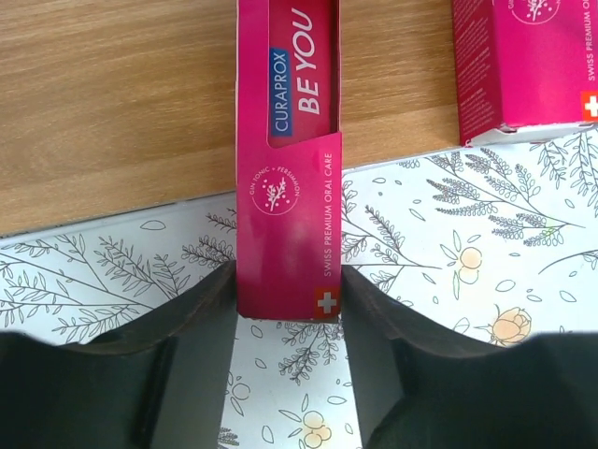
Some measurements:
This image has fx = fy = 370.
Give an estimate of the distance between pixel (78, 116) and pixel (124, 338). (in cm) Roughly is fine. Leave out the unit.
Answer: 12
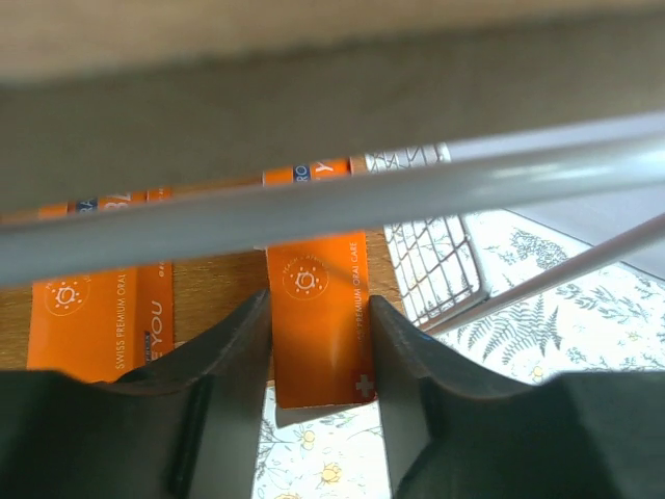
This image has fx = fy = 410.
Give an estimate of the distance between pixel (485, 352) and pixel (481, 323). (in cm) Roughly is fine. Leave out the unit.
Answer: 3
